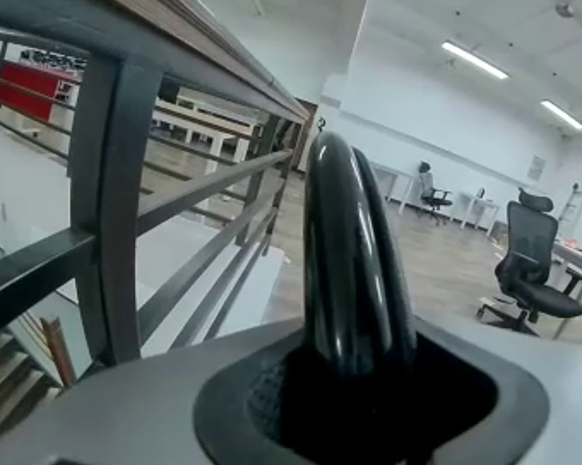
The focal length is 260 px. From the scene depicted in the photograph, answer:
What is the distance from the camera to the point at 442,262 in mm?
2636

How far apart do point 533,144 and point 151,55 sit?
6.981 m

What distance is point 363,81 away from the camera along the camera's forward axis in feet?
14.017

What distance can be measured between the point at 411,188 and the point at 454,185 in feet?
3.356

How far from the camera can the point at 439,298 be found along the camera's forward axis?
6.175 ft

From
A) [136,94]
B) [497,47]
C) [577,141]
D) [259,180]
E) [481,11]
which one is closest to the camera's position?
[136,94]

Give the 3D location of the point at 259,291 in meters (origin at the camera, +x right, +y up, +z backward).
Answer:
(-0.172, -0.314, -1.418)

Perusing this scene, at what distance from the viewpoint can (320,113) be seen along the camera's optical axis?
4571 mm

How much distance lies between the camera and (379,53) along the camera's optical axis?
3983 millimetres

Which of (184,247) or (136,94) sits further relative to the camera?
(184,247)

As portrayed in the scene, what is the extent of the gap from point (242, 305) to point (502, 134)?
601.2 centimetres

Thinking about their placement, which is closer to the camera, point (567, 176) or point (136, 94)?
point (136, 94)

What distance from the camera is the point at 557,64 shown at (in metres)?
2.095

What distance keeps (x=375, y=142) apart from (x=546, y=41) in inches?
140.23

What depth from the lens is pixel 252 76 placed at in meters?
0.386

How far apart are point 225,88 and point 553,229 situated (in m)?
2.413

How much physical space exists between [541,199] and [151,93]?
95.67 inches

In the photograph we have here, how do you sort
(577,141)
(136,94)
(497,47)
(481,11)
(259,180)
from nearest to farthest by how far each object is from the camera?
(136,94), (259,180), (481,11), (497,47), (577,141)

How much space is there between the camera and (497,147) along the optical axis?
4.215m

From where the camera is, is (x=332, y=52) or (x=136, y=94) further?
(x=332, y=52)

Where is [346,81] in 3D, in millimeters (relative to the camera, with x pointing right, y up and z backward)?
(931, 2831, -4221)

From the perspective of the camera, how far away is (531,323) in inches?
57.83

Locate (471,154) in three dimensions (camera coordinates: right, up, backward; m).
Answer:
(3.800, 1.605, -4.409)
